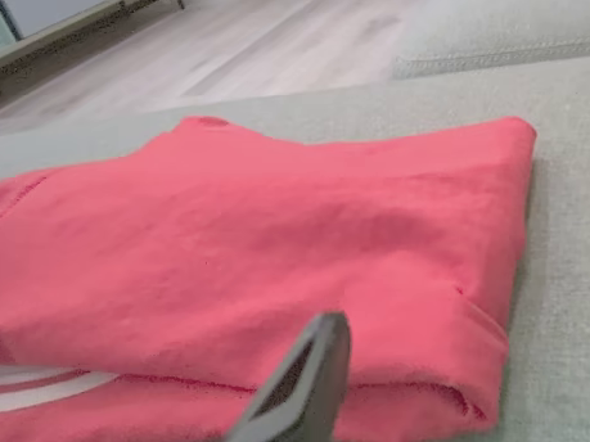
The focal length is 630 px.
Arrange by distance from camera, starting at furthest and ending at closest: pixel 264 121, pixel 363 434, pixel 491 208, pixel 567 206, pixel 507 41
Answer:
pixel 507 41
pixel 264 121
pixel 567 206
pixel 491 208
pixel 363 434

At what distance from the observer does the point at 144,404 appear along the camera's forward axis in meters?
0.209

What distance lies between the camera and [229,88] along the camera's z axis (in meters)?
1.933

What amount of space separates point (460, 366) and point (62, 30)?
2.708 metres

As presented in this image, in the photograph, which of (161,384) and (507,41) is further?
(507,41)

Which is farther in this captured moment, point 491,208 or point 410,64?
point 410,64

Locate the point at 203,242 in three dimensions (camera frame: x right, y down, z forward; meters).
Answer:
(-0.029, 0.007, 0.224)

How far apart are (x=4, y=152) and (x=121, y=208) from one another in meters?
0.344

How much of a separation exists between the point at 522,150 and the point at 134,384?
0.162m

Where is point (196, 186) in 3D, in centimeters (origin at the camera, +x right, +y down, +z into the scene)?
(-3.3, -1.1, 23.8)

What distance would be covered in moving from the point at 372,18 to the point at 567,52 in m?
1.739

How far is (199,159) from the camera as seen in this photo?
26.7 cm

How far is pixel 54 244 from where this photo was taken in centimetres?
25.8

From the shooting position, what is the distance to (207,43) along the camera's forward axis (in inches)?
97.85

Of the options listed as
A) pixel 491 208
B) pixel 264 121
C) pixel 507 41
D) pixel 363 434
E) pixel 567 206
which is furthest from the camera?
pixel 507 41

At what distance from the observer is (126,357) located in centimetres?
21.2

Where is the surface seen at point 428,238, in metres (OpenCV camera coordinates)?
(0.040, 0.005, 0.193)

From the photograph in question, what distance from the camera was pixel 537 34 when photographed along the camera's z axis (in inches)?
21.85

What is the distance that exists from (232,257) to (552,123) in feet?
0.564

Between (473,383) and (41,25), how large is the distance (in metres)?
2.648

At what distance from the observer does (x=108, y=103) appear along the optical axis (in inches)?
84.60

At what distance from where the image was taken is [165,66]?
92.08 inches

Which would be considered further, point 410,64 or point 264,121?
point 410,64
